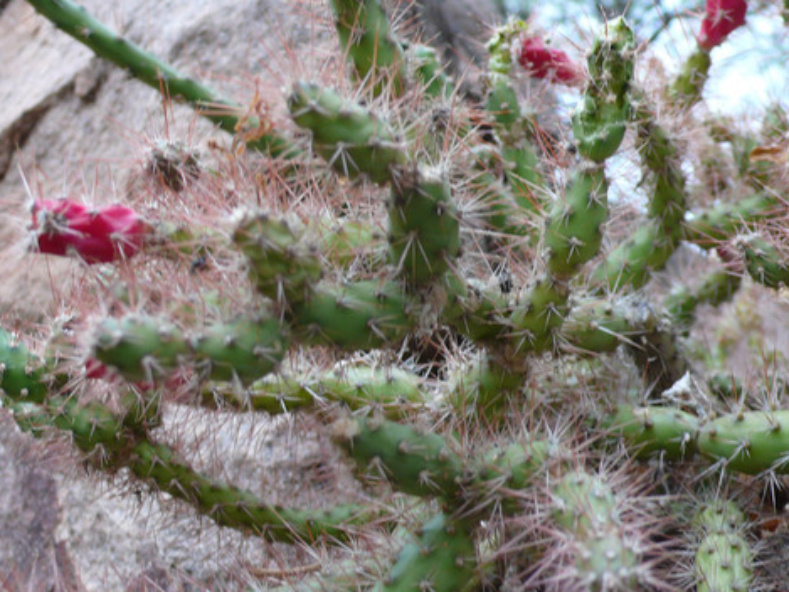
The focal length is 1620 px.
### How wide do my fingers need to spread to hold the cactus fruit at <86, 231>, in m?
0.013m.

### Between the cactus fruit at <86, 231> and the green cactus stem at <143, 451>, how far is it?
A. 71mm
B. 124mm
A. 71mm

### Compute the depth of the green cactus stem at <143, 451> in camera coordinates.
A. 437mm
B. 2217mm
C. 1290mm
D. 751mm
A. 437mm

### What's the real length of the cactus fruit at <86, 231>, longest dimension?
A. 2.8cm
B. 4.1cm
A. 2.8cm

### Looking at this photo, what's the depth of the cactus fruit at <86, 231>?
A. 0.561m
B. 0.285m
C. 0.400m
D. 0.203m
C. 0.400m

